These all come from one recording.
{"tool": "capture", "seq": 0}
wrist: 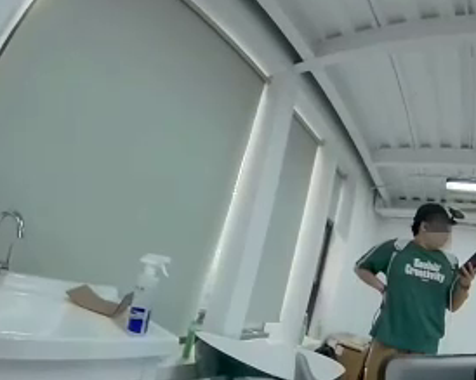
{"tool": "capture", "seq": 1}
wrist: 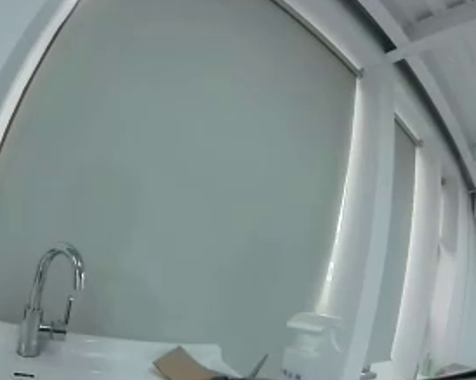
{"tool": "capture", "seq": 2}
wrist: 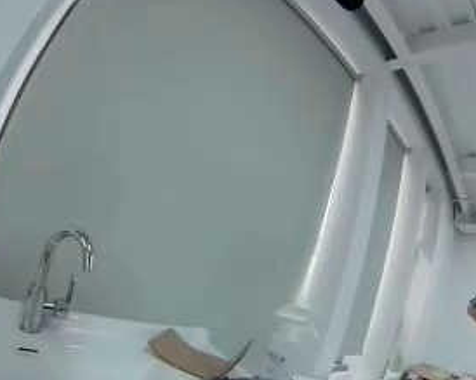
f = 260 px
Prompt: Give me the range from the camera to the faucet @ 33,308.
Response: Around 0.44 m.

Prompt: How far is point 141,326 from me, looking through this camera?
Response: Around 0.63 m.

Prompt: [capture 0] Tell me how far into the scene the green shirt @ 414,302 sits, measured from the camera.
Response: Around 1.21 m.

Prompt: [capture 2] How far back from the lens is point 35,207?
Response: Around 0.66 m.

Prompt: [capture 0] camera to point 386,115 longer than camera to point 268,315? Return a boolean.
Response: True

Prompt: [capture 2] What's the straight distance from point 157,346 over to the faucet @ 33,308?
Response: Around 0.32 m.

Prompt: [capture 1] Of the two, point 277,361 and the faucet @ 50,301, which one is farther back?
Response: Point 277,361.

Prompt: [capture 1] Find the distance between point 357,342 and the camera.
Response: Around 1.16 m.

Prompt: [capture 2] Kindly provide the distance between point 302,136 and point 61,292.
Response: Around 1.33 m.

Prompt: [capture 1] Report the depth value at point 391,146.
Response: Around 1.61 m.

